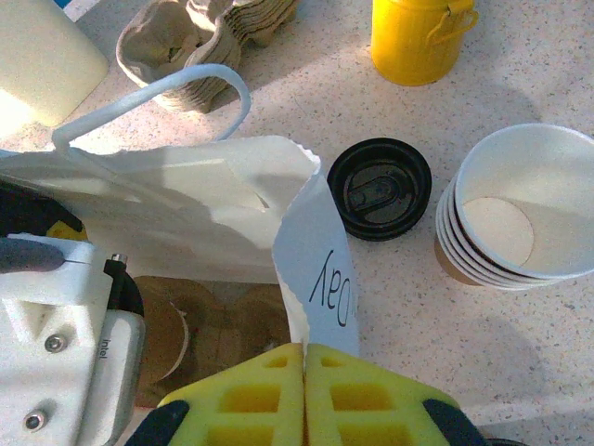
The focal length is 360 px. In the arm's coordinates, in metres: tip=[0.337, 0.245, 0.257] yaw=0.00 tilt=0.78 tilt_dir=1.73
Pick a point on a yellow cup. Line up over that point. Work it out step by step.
Yellow cup: at (418, 34)
Going straight down, the gripper lands at: (347, 347)
Offset right in the picture ≈ 0.078 m
Offset up in the picture ≈ 0.258 m
Picture right, in the arm's axes = (cos(yaw), sin(yaw)) = (cos(0.00), sin(0.00)) = (1.000, 0.000)
Picture up, in the arm's axes = (-sin(yaw), cos(yaw)) = (0.000, 1.000)
Move = offset right × picture right + offset up × picture up = 0.078 × (1.000, 0.000) + 0.258 × (0.000, 1.000) = (0.078, 0.258) m
Target = tip + move = (0.337, 0.245) + (0.078, 0.258) = (0.415, 0.503) m
Distance to move = √(0.078² + 0.258²) = 0.270 m
Lined up before moving (within 0.02 m)? 0.270 ≥ 0.02, so no
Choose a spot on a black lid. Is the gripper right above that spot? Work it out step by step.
Black lid: at (380, 178)
Going straight down, the gripper lands at: (347, 347)
Offset right in the picture ≈ 0.039 m
Offset up in the picture ≈ 0.147 m
Picture right, in the arm's axes = (cos(yaw), sin(yaw)) = (cos(0.00), sin(0.00)) = (1.000, 0.000)
Picture up, in the arm's axes = (-sin(yaw), cos(yaw)) = (0.000, 1.000)
Move = offset right × picture right + offset up × picture up = 0.039 × (1.000, 0.000) + 0.147 × (0.000, 1.000) = (0.039, 0.147) m
Target = tip + move = (0.337, 0.245) + (0.039, 0.147) = (0.376, 0.392) m
Distance to move = √(0.039² + 0.147²) = 0.152 m
Lined up (within 0.02 m)? 0.152 ≥ 0.02, so no
